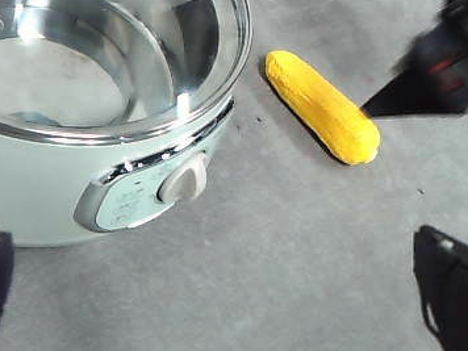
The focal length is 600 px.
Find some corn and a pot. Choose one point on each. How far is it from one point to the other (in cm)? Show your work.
Corn: at (350, 134), depth ≈ 51.6 cm
Pot: at (34, 32), depth ≈ 47.2 cm
Difference across the image ≈ 27.2 cm
Depth difference = 51.6 - 47.2 = 4.4 cm
Straight-line distance = sqrt(difference across the image^2 + depth difference^2) = sqrt(27.2^2 + 4.4^2) = 27.6 cm
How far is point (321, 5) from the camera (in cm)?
67.2
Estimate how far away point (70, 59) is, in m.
0.48
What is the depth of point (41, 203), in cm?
32.5
